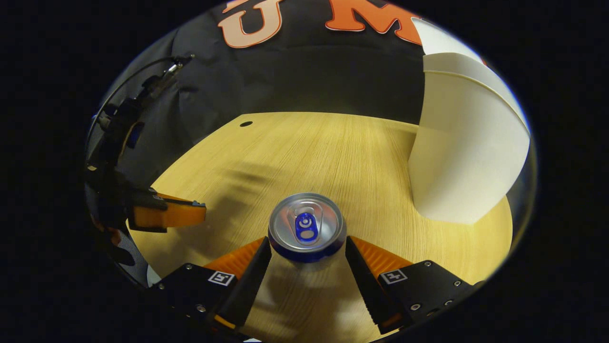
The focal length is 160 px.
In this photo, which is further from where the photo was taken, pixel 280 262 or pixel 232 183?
pixel 232 183

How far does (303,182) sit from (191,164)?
0.354m

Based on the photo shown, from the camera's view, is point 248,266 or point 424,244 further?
point 424,244

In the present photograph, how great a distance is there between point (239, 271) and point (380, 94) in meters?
0.568

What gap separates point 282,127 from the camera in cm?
45.6

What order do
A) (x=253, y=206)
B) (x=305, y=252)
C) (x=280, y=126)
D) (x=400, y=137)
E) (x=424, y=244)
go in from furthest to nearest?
1. (x=280, y=126)
2. (x=400, y=137)
3. (x=253, y=206)
4. (x=424, y=244)
5. (x=305, y=252)

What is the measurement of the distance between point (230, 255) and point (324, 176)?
214 millimetres

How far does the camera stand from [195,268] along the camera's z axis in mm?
62

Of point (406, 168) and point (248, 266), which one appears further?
point (406, 168)

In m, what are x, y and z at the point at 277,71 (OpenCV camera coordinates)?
(-0.101, -0.427, 0.422)

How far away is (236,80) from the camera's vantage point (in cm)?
47.9

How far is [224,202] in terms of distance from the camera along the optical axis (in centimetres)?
24.9

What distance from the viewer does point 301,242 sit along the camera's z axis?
0.293 ft

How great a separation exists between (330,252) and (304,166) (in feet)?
0.749

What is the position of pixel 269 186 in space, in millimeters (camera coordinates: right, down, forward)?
(-66, 23, 269)

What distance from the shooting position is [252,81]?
0.479m

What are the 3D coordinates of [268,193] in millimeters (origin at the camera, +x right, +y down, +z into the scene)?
(-65, 35, 259)

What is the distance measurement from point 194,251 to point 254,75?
2.150ft

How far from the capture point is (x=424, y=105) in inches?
6.74

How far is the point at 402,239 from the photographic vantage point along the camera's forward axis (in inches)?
6.51

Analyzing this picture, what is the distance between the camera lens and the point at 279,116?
21.07 inches

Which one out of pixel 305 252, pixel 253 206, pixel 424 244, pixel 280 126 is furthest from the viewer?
pixel 280 126

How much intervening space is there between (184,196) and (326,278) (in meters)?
0.341
